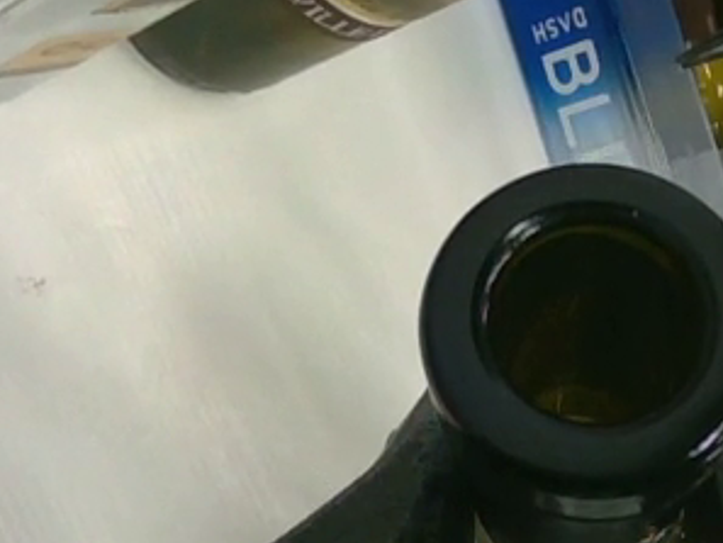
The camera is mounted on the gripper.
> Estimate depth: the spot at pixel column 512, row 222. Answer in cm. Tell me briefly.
About 9.0 centimeters from the camera.
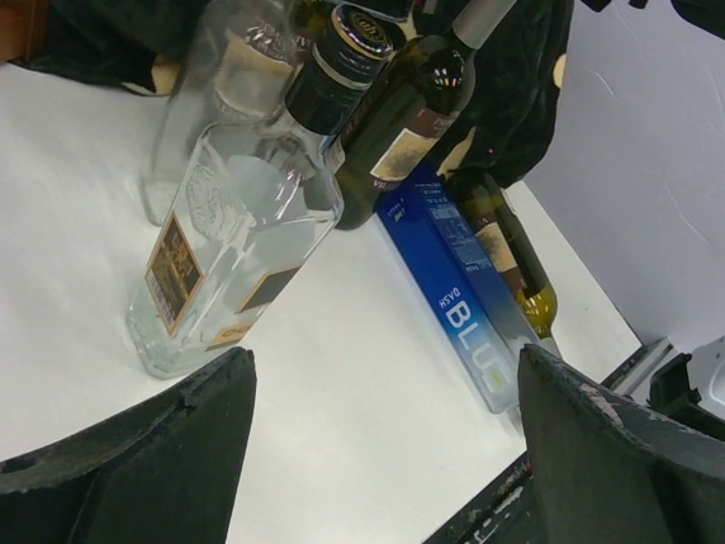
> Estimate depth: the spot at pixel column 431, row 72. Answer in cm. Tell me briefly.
About 45.0 centimeters from the camera.
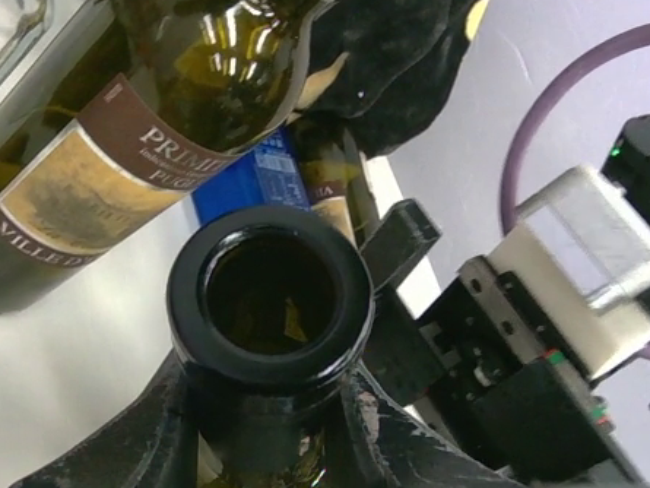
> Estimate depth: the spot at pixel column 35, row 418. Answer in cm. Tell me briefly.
About 29.6 centimeters from the camera.
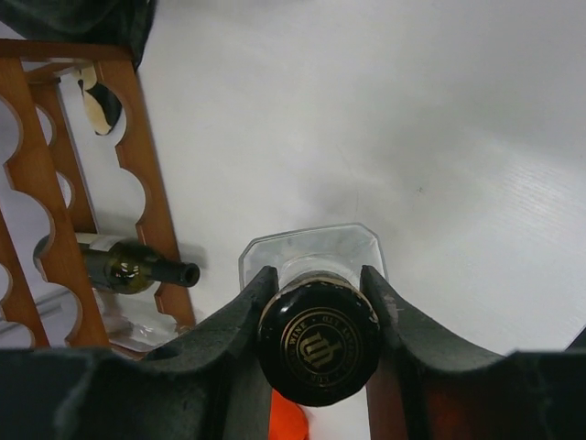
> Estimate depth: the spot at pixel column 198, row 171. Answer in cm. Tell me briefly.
About 46.1 centimeters from the camera.
